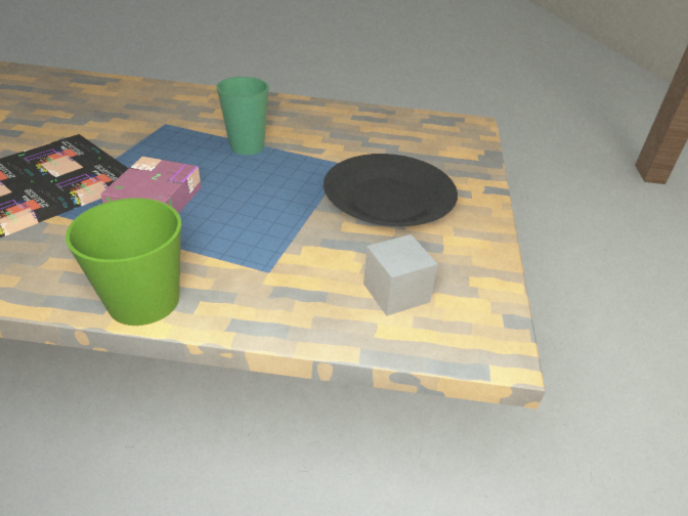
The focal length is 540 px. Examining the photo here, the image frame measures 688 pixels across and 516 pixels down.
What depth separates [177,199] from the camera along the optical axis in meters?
0.619

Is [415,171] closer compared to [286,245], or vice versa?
[286,245]

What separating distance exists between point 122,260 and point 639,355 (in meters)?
1.331

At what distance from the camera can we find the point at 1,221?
22.82 inches

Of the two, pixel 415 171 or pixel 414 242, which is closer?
pixel 414 242

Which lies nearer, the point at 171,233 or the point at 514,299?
the point at 171,233

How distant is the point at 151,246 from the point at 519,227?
1.461 meters

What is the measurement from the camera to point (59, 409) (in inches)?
46.16

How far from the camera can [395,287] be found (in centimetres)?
49.6

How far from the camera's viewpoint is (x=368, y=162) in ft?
2.336

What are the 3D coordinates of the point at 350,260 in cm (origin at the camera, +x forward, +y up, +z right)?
(57.9, -0.3, 0.8)

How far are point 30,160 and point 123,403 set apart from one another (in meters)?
0.677

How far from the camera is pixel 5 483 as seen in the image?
3.427ft

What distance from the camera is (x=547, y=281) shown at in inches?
61.46

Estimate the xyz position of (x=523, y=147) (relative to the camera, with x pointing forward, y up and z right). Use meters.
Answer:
(2.204, 0.455, 0.744)

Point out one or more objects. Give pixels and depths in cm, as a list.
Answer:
- box (157, 182): 62.0 cm
- book (13, 191): 62.2 cm
- plate (390, 189): 68.4 cm
- cup (125, 237): 51.1 cm

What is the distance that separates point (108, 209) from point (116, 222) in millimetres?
15

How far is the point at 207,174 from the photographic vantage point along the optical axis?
69.7 cm
